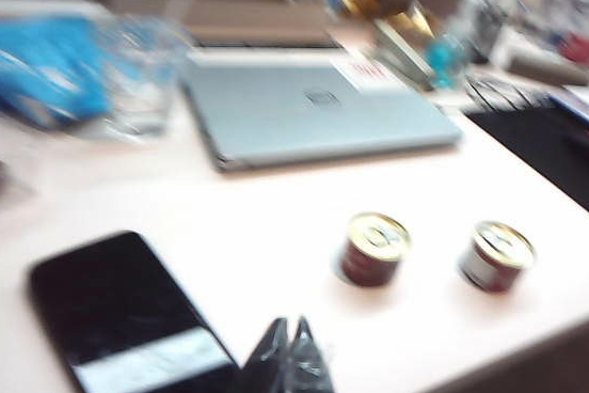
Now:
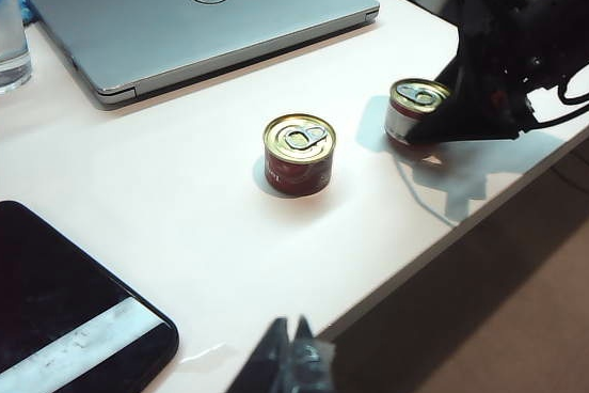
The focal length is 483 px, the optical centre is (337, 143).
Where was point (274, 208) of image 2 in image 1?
[342, 293]
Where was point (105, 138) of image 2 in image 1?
[216, 196]
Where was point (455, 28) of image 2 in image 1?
[529, 168]
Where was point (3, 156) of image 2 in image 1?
[137, 193]
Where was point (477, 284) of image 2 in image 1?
out of view
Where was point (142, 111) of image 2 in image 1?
[249, 181]
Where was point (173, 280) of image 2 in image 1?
[250, 332]
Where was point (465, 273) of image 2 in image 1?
out of view
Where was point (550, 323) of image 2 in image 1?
out of view
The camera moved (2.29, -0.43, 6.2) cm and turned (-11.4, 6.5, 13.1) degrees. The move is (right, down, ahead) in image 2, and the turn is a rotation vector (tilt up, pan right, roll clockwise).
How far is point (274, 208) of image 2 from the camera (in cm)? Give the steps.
Same point in image 1: (342, 293)
Lens distortion: small
With the camera's turn undone = (342, 293) rotated by (11.4, -6.5, -13.1) degrees = (310, 195)
Shift in x = 310 − 274 = 36 px
Pixels from centre = 310 − 337 = -27 px
Depth = (focal length × move right − pixels from centre × move ahead) ÷ shift = (483 × 2.29 − (-27) × 6.2) ÷ 36 = (1106.07 − (-167.4)) ÷ 36 = 1273.47 ÷ 36 = 35.4 cm
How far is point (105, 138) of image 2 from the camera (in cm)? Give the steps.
Same point in image 1: (216, 196)
Lens distortion: small
With the camera's turn undone = (216, 196) rotated by (11.4, -6.5, -13.1) degrees = (162, 134)
Shift in x = 162 − 105 = 57 px
Pixels from centre = 162 − 337 = -175 px
Depth = (focal length × move right − pixels from centre × move ahead) ÷ shift = (483 × 2.29 − (-175) × 6.2) ÷ 57 = (1106.07 − (-1085)) ÷ 57 = 2191.07 ÷ 57 = 38.4 cm
